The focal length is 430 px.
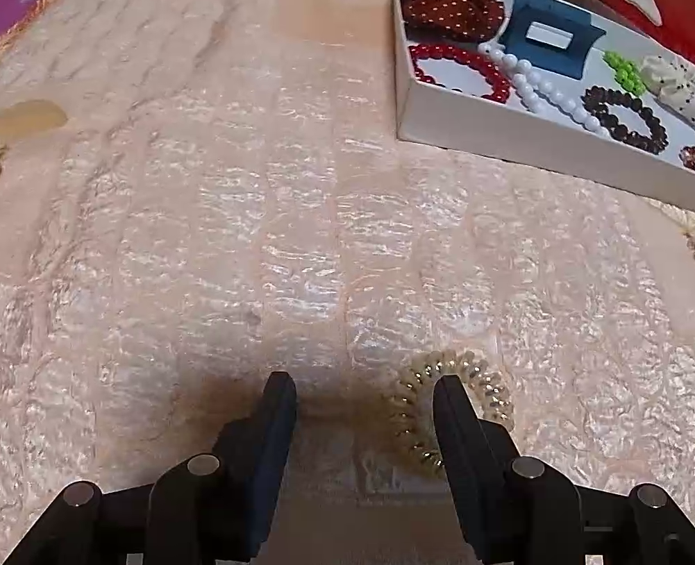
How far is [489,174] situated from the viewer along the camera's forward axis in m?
0.186

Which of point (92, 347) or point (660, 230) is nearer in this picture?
point (92, 347)

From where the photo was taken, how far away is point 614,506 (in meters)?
0.059

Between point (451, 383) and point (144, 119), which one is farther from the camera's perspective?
point (144, 119)

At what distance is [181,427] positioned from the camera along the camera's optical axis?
115 mm

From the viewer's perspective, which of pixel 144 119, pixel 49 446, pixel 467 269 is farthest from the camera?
pixel 144 119

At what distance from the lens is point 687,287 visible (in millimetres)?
170

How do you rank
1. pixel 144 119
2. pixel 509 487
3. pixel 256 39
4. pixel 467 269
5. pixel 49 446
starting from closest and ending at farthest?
pixel 509 487
pixel 49 446
pixel 467 269
pixel 144 119
pixel 256 39

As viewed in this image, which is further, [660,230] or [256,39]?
[256,39]

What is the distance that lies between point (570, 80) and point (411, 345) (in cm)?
24.3

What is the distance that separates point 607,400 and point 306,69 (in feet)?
0.705

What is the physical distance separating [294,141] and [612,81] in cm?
26.9

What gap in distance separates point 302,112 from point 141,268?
105mm

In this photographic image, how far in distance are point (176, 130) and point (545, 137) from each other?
172 mm

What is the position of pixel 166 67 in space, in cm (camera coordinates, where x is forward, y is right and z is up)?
(20.7, -10.4, 12.2)

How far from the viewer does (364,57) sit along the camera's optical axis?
22.6 cm

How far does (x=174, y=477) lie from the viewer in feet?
0.242

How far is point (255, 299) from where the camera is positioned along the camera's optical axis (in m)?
0.140

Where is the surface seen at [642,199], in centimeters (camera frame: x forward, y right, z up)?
(19.8, 16.7, 4.8)

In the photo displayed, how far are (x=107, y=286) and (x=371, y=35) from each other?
217mm

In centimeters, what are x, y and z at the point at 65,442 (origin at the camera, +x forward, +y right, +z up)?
(10.6, -8.9, -5.0)

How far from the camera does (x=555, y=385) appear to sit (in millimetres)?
136

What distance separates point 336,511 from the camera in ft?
0.358
